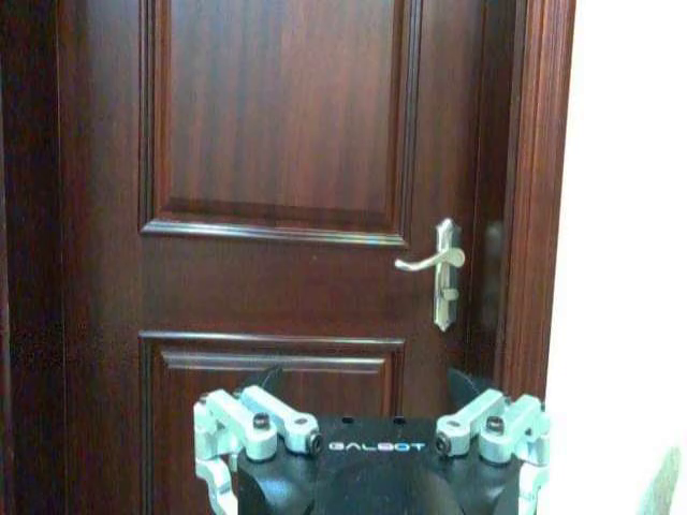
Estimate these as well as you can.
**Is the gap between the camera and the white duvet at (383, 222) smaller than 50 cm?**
I don't see the white duvet anywhere in the frame.

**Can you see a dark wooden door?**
yes

